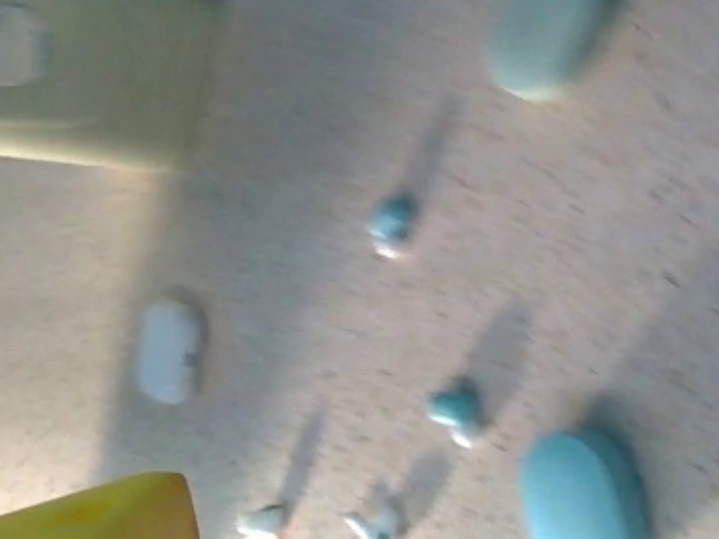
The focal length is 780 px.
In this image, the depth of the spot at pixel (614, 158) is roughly 30 centimetres.
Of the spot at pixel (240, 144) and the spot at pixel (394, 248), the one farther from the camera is the spot at pixel (240, 144).
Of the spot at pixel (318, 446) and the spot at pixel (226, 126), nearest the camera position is the spot at pixel (318, 446).
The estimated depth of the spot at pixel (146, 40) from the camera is 46 centimetres.
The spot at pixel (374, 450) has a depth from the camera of 38 centimetres.
